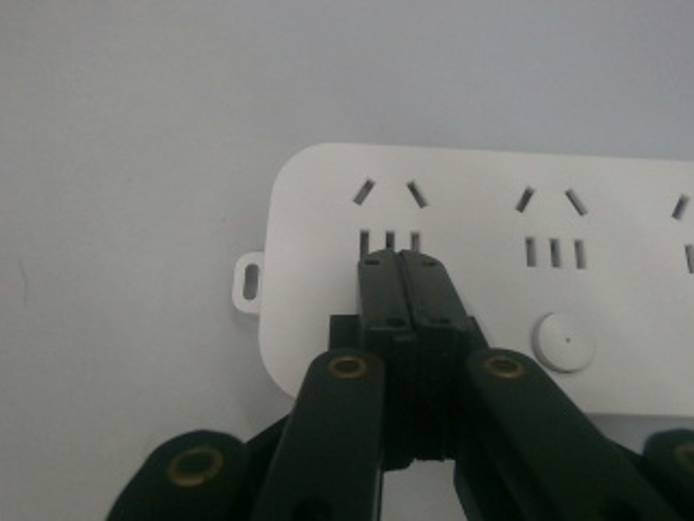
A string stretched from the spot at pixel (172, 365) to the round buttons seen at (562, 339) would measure 0.106 meters.
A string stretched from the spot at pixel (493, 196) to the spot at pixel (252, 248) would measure 0.073 meters.
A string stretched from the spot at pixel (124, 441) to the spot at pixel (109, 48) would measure 0.133 meters.
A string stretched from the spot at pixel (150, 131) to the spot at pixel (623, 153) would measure 0.163 meters.
